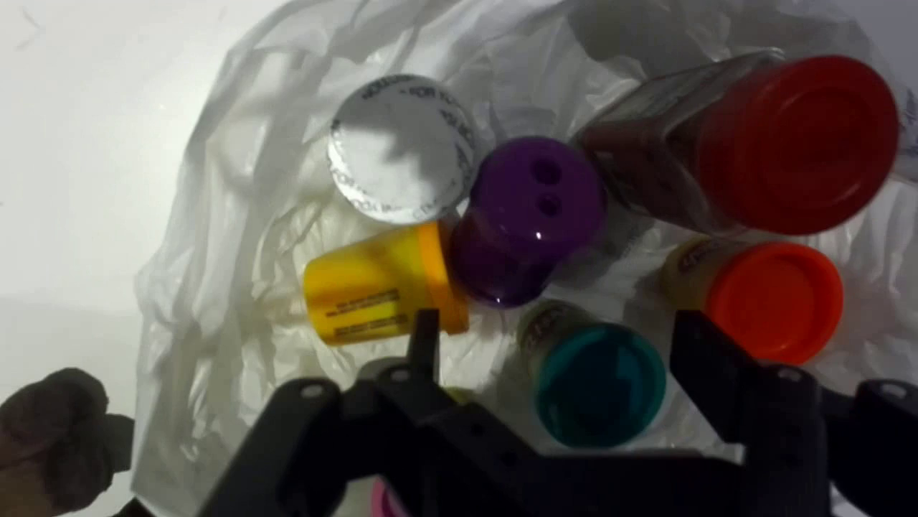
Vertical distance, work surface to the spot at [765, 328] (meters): 0.053
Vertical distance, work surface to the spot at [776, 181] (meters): 0.108
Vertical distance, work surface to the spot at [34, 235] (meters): 0.000
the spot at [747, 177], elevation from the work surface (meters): 0.107
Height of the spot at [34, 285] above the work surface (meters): 0.000
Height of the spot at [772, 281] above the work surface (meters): 0.053
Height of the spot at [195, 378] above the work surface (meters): 0.050
